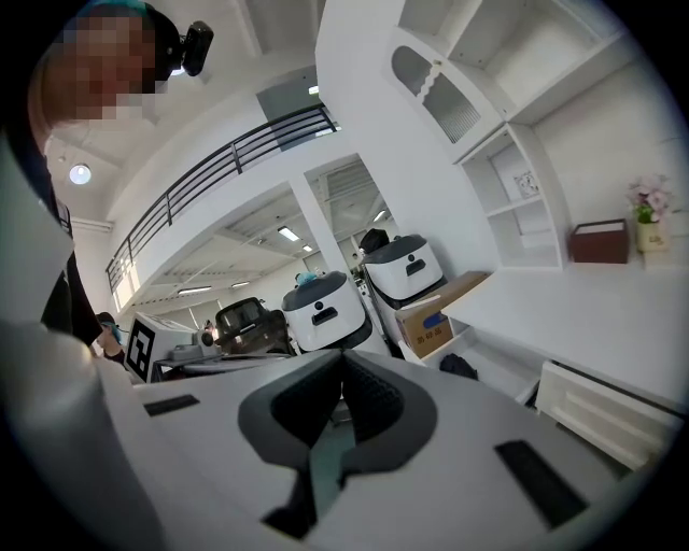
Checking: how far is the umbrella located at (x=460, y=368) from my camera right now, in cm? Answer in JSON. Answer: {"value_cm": 40.4}
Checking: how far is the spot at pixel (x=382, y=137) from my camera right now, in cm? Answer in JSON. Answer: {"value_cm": 124.0}
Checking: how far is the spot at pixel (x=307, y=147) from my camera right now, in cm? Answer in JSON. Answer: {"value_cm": 182.7}
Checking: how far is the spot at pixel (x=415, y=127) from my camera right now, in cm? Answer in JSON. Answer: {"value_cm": 84.8}
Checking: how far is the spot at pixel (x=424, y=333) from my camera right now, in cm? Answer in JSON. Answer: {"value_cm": 81.1}
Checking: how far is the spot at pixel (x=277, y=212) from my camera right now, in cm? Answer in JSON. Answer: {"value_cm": 288.9}
